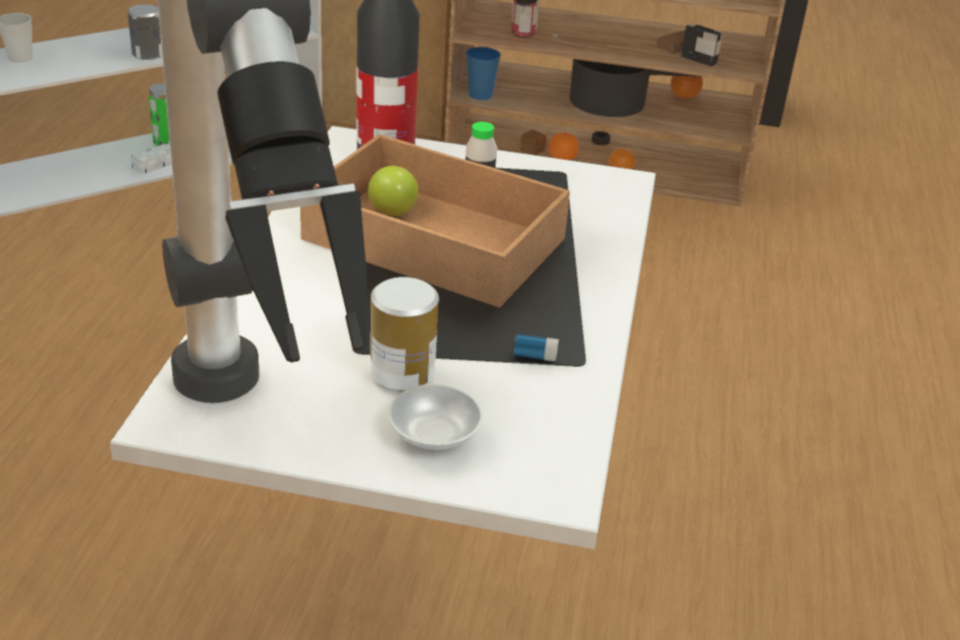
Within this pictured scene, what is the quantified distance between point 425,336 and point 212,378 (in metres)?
0.236

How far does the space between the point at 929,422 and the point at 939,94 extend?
1.707 meters

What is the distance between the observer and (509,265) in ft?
4.866

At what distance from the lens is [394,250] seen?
5.035 feet

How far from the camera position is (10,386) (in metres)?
2.254

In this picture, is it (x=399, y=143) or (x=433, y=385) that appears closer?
(x=433, y=385)

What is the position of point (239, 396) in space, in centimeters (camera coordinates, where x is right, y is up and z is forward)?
(-26.6, -8.5, 132.0)

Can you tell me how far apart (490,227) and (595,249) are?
14.8cm

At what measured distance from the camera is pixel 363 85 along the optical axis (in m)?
1.697

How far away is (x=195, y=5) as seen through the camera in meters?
0.911

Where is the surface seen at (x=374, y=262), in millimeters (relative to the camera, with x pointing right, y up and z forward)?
(-138, 75, 1561)

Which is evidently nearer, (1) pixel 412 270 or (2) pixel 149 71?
(1) pixel 412 270

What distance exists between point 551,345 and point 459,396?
0.476ft

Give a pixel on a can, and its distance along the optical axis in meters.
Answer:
(403, 333), 1.299 meters

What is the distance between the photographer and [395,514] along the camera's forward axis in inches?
80.26

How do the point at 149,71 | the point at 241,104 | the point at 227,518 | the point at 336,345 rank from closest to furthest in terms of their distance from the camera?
1. the point at 241,104
2. the point at 336,345
3. the point at 227,518
4. the point at 149,71

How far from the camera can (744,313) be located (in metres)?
2.615

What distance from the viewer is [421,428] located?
129.6 cm
